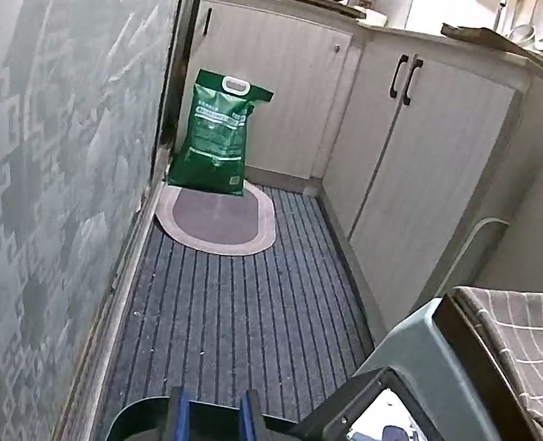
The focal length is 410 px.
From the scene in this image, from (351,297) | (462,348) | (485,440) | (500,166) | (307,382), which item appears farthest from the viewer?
(351,297)

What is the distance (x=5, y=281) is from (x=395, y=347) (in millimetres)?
349

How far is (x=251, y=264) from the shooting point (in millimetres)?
1116

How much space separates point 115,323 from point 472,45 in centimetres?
91.9

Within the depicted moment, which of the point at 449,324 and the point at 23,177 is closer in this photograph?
the point at 23,177

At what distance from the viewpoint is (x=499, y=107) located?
0.649 meters

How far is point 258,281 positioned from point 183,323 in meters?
0.264

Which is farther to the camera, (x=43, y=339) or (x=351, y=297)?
(x=351, y=297)

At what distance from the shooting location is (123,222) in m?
0.765

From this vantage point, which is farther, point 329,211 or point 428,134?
point 329,211

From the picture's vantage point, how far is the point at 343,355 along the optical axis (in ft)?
2.941

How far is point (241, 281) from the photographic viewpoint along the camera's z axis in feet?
3.387

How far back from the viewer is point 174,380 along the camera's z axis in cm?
70.5

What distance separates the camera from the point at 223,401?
0.694 m

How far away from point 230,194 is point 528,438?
51.61 inches

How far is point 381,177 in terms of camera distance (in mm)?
1112

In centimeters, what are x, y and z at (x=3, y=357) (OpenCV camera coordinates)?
(-19.6, 9.5, 24.2)

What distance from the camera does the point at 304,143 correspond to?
1.552 meters

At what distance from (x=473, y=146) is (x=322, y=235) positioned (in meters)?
0.738

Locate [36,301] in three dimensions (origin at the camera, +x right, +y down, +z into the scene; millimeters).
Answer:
(-204, 65, 310)

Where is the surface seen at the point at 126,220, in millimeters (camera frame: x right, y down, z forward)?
(-286, -5, 780)

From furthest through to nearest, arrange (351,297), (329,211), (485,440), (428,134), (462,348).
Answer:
1. (329,211)
2. (351,297)
3. (428,134)
4. (462,348)
5. (485,440)

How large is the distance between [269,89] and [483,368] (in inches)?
51.28
